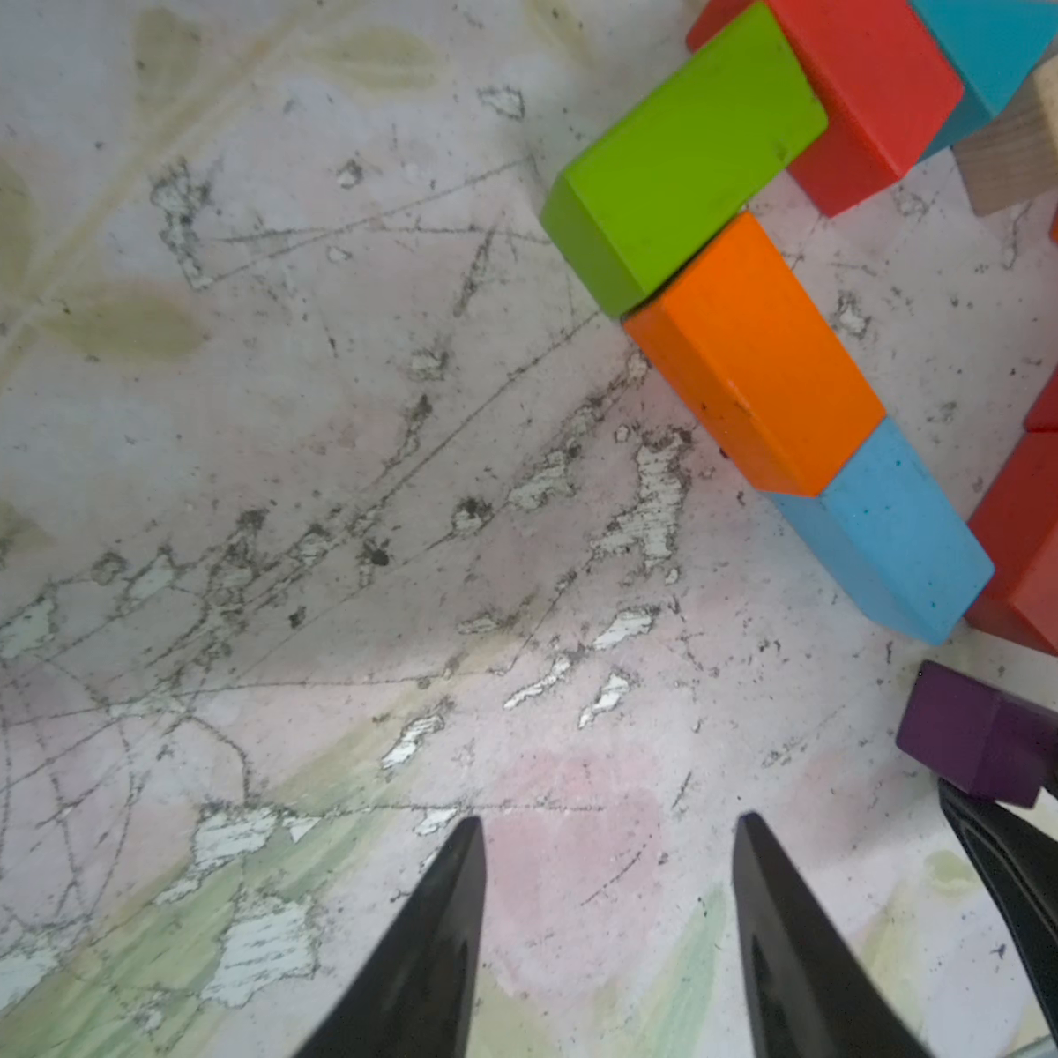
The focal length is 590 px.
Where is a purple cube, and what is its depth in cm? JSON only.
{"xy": [984, 736], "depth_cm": 17.6}
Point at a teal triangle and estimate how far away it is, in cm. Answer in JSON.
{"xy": [995, 34], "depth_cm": 14.7}
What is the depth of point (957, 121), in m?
0.15
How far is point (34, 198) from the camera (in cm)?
12.1
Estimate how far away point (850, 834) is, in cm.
19.9
